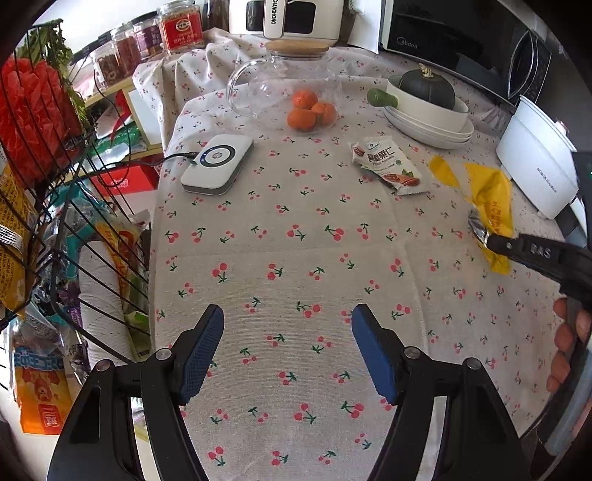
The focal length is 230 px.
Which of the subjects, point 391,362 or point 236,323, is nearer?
point 391,362

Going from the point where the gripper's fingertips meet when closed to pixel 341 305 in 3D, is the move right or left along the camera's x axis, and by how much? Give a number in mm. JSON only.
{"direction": "right", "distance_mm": 41}

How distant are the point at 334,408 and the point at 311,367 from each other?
0.037 meters

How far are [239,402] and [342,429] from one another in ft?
0.256

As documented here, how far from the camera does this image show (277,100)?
0.270 m

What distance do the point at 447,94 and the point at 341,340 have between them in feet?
1.268

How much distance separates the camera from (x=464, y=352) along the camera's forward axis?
14.5 centimetres

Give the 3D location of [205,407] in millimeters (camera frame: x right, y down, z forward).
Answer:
(-62, 116, 129)

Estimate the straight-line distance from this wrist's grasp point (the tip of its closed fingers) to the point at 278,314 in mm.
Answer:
41

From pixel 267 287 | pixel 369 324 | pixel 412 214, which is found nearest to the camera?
pixel 369 324

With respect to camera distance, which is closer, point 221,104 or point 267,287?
point 267,287

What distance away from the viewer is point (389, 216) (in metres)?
0.215

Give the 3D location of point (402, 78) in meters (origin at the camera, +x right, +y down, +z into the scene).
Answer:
(0.189, -0.287, 0.266)

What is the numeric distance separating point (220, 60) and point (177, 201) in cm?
31.1

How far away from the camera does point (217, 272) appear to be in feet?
0.603

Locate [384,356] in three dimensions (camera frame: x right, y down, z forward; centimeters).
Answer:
(3.5, 4.0, 7.2)

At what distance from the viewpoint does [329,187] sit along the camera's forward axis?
23.3 centimetres

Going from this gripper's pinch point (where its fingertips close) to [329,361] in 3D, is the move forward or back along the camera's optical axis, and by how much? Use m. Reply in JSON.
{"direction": "forward", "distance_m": 0.020}

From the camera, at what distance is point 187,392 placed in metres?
0.061

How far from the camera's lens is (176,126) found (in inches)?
11.95

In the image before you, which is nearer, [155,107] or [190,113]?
[190,113]

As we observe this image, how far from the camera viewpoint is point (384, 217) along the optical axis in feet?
0.704

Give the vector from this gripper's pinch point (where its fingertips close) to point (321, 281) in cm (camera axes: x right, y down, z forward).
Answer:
(2.6, -0.9, 5.1)

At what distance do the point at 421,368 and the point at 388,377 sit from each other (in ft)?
0.042

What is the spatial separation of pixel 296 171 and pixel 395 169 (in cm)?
12.0

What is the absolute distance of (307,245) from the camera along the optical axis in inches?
7.80

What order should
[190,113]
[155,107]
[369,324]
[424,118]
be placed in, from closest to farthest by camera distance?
[369,324] < [424,118] < [190,113] < [155,107]
